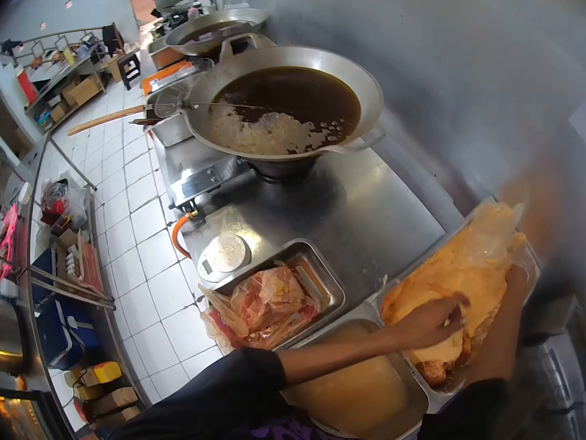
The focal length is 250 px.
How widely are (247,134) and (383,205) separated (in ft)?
1.494

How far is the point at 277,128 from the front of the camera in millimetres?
550

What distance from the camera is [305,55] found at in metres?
0.653

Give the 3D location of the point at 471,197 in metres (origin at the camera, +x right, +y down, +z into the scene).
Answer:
(0.615, -0.076, 0.678)

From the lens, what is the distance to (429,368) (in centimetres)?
40.5

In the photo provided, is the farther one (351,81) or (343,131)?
(351,81)

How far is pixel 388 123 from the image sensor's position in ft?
2.709

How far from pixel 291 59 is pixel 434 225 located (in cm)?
70.6

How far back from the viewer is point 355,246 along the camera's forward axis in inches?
26.53

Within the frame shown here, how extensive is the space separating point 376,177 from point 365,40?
57.0cm

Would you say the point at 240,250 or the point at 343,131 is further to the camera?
the point at 240,250

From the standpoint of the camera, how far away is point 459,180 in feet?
2.266

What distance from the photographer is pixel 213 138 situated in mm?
553

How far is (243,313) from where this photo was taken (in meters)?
0.564

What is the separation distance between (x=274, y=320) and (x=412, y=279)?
0.377m

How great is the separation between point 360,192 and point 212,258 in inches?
19.10

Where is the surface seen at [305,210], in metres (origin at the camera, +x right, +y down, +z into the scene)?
(0.036, -0.028, 0.741)

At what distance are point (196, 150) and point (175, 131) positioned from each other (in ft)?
0.363

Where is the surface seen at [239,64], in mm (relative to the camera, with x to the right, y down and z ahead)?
(-178, -476, 634)

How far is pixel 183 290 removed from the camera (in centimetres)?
142.0
